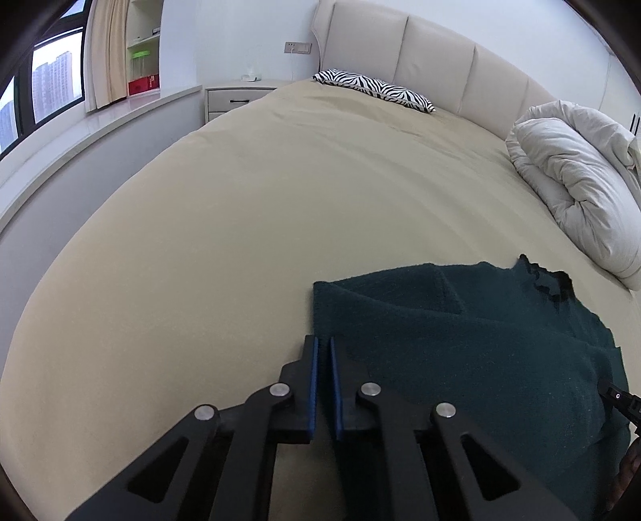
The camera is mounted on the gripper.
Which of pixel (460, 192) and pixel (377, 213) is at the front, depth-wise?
pixel (377, 213)

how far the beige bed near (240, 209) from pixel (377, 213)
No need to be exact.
12cm

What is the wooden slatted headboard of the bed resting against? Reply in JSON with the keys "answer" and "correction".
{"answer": "a white wall", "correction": "The headboard is not wooden slats; it is padded and upholstered."}

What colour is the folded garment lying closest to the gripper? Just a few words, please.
Dark green

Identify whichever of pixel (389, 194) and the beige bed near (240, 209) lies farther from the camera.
pixel (389, 194)

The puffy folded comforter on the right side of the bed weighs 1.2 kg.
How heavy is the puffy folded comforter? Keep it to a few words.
1.2 kg

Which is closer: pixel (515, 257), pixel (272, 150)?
pixel (515, 257)

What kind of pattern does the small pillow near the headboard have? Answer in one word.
Striped

